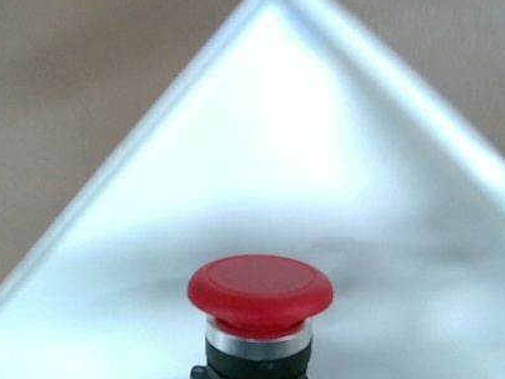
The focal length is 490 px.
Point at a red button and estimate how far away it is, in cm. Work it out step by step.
Position in the image: (258, 296)
Opposite edges: (189, 297), (331, 297)
Apparent size = 331 - 189 = 142 px
Real size: about 4.1 cm
Distance = focal length * real size / apparent size = 490 * 4.1 / 142 = 14.1 cm
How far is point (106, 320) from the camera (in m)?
0.273
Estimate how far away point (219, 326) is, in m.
0.134
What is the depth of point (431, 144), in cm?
26.6
